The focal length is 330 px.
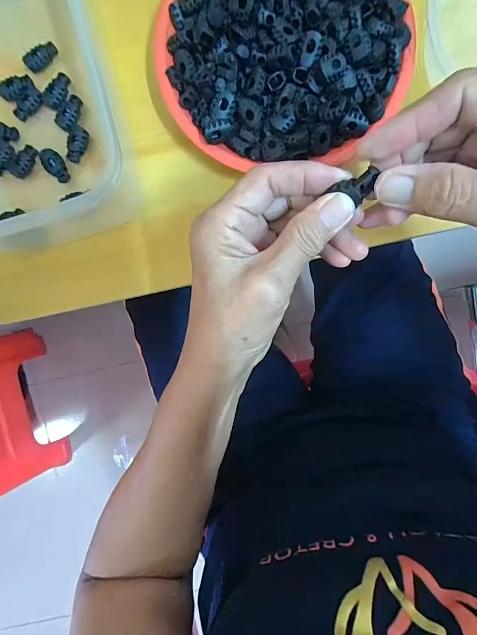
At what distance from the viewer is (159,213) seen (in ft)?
0.935

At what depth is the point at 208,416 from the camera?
0.708 ft

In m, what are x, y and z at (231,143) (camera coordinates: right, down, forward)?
(-0.005, -0.136, 0.260)

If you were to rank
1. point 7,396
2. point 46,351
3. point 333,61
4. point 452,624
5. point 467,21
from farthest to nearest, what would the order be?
point 46,351, point 7,396, point 467,21, point 333,61, point 452,624

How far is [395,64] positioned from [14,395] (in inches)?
33.65

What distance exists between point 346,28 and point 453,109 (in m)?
0.159

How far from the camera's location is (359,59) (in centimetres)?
23.8

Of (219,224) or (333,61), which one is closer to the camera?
(219,224)

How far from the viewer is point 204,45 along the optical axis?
0.828ft

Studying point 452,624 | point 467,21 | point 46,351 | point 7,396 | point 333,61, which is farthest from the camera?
point 46,351

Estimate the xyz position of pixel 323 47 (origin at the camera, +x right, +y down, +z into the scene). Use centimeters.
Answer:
(6.3, -20.1, 24.4)

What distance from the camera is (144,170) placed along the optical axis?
0.935 ft

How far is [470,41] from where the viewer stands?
0.268m

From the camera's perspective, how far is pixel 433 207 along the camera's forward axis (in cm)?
15.0

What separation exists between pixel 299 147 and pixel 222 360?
0.179 m

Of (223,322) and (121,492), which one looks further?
(121,492)

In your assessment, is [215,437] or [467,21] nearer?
[215,437]

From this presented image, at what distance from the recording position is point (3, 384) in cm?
73.0

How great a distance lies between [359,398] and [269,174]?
0.321 metres

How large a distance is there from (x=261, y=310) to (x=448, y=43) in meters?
0.292

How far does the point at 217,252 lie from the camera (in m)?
0.174

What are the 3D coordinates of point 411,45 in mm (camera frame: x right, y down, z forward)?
(132, -207, 248)

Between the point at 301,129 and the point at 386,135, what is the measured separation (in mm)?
117
